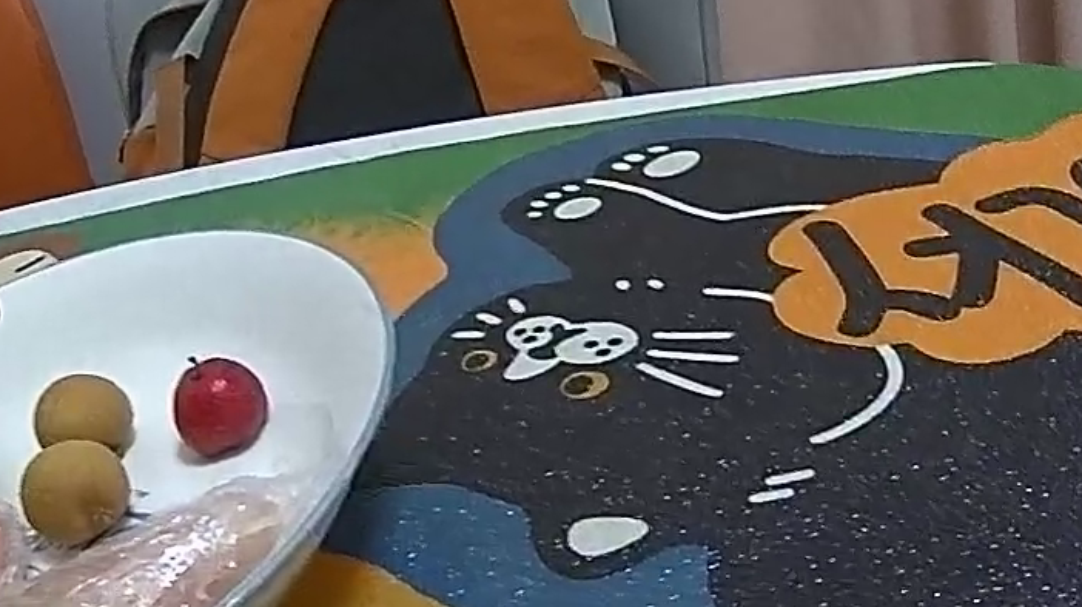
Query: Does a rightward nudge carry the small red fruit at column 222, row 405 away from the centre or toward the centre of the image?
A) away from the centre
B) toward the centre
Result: B
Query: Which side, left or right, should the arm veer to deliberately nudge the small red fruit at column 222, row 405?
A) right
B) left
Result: B
